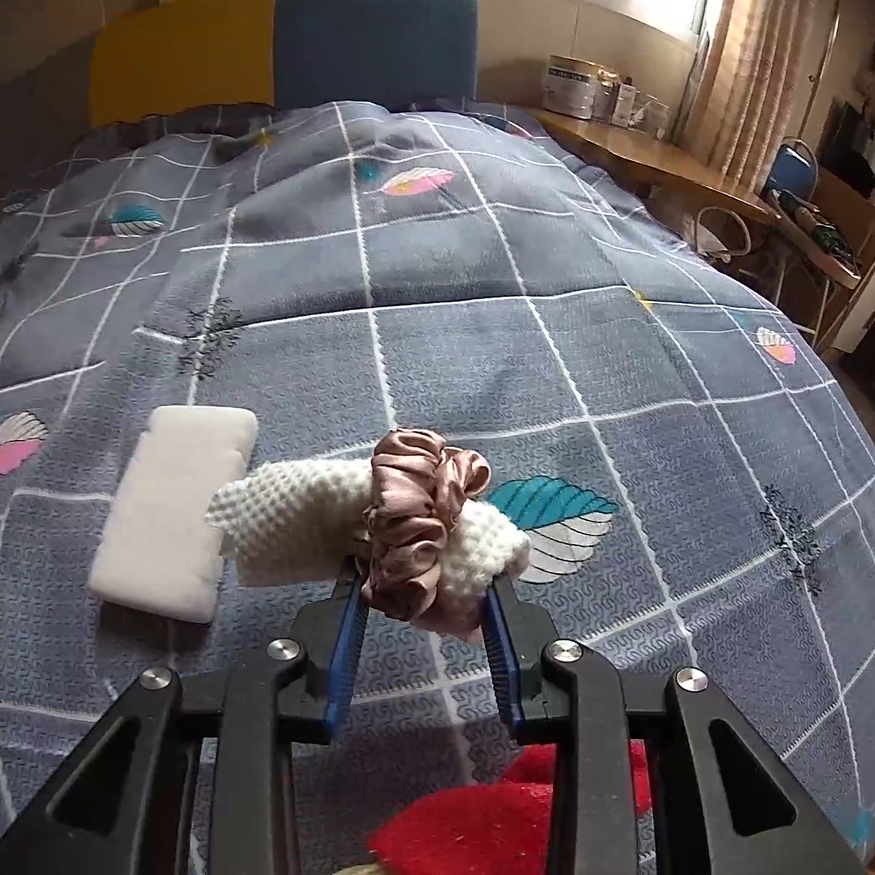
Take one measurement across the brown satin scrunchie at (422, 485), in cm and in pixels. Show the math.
Actual size ≈ 4.9 cm
Opposite edges: (368, 602), (443, 439)
Size in the image = sqrt((443 - 368)^2 + (602 - 439)^2) = 179 px
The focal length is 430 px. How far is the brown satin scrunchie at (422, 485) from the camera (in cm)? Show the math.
Depth = focal length * actual size / size in the image = 430 * 4.9 / 179 = 11.8 cm
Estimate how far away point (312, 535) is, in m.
0.113
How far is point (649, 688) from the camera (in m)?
0.066
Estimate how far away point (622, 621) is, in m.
0.155
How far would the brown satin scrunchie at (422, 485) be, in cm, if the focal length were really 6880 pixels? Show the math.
Depth = focal length * actual size / size in the image = 6880 * 4.9 / 179 = 188.3 cm
